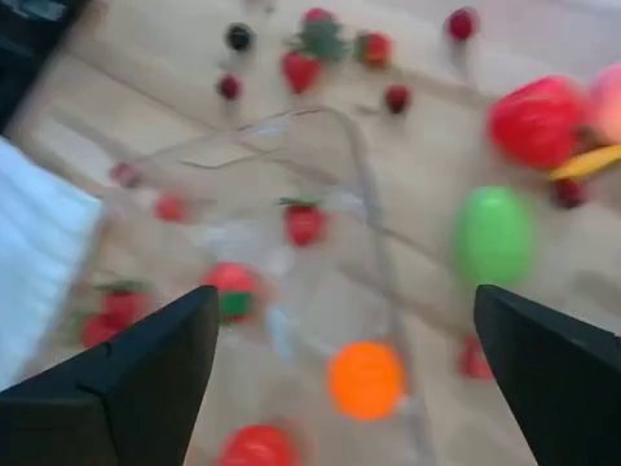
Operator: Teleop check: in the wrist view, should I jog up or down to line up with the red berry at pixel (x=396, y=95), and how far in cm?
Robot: up 4
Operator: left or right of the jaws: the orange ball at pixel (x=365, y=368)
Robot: right
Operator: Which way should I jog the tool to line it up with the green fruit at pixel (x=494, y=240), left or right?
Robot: right
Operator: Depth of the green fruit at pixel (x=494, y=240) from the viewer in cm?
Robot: 27
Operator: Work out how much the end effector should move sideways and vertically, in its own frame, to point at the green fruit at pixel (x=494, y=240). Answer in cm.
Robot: right 10, down 4
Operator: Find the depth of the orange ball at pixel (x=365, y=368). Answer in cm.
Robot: 28
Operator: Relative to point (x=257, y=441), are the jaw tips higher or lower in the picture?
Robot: higher
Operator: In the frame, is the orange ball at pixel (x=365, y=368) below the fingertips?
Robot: yes
